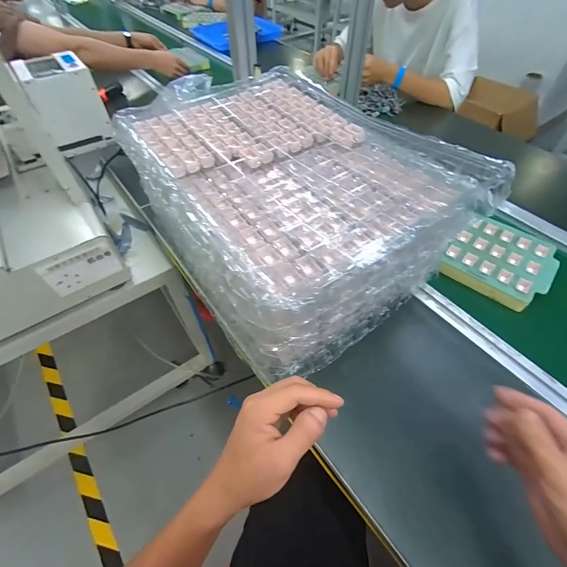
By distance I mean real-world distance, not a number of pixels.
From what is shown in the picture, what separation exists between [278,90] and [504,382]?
644 millimetres

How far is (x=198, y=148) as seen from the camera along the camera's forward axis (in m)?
0.486

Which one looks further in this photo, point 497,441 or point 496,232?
point 496,232

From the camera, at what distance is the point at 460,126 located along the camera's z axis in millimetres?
987

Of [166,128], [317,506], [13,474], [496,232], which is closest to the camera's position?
[317,506]

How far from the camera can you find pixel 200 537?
26.7 centimetres

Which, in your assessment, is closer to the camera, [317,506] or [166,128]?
[317,506]

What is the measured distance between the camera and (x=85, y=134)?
69.4 centimetres

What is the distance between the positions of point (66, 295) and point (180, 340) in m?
0.649

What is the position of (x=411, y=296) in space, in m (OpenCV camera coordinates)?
(0.231, 0.024, 0.561)

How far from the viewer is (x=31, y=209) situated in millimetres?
620

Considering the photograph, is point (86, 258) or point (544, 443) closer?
point (544, 443)

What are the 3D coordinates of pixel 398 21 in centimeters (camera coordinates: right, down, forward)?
(41.4, -93.8, 111.8)

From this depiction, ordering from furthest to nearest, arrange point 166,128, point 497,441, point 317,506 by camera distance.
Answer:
point 166,128
point 317,506
point 497,441

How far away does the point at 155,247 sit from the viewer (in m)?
0.752

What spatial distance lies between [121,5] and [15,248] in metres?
2.232

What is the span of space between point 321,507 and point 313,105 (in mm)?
674

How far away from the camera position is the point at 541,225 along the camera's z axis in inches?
26.70

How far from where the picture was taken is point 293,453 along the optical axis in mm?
259

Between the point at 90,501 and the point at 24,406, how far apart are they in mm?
460

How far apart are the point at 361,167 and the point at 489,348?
351 millimetres

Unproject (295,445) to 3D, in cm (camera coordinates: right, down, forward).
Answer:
(1.0, 13.6, 26.1)

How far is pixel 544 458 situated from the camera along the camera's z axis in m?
0.265
